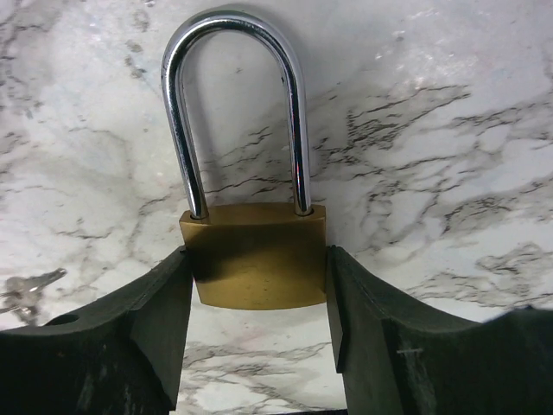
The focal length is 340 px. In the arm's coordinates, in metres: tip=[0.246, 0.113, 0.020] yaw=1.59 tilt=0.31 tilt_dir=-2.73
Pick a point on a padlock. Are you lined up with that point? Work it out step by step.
Padlock: at (256, 254)
Where the gripper would land: (265, 254)
Error right in the image ≈ -0.002 m
Error up in the image ≈ 0.010 m
Image right, in the arm's axes = (cos(yaw), sin(yaw)) = (cos(1.59), sin(1.59)) = (-0.019, 1.000)
Image up, in the arm's axes = (-sin(yaw), cos(yaw)) = (-1.000, -0.019)
Move = error right * image right + error up * image up = -0.002 * (-0.019, 1.000) + 0.010 * (-1.000, -0.019) = (-0.010, -0.002) m
Goal = tip + move = (0.246, 0.113) + (-0.010, -0.002) = (0.236, 0.111) m
Length of the move = sqrt((-0.010)^2 + (-0.002)^2) = 0.010 m
Lined up (within 0.02 m)? 0.010 < 0.02, so yes
